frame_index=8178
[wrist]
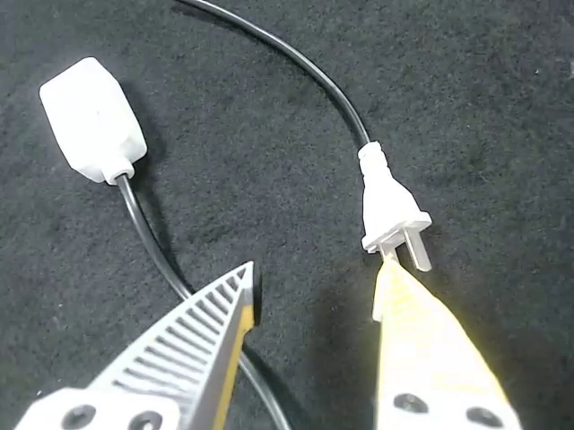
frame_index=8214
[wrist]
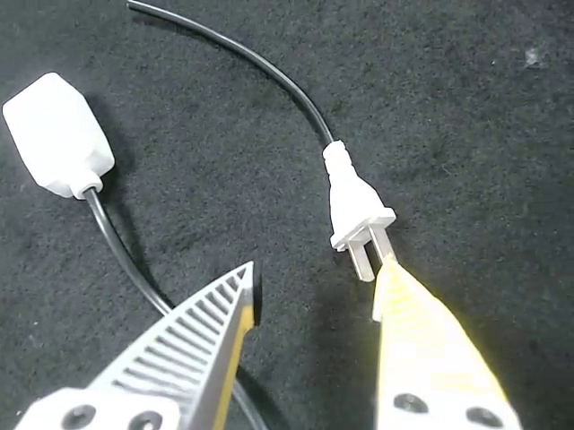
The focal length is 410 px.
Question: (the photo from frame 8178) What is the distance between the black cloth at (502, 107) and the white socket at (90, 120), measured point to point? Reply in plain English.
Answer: roughly 0.163 metres

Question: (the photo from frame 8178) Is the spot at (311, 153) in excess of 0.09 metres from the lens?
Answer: yes

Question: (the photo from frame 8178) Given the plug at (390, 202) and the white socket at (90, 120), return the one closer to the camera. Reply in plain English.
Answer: The plug is closest.

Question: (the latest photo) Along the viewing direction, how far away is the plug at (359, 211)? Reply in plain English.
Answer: 0.139 metres, roughly.

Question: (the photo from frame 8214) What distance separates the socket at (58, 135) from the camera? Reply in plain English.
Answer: Looks like 0.166 metres.

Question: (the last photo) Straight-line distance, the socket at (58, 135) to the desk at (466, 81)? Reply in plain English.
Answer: Looks like 0.165 metres.

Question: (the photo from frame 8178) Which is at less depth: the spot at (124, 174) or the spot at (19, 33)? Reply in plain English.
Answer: Closer: the spot at (124, 174)

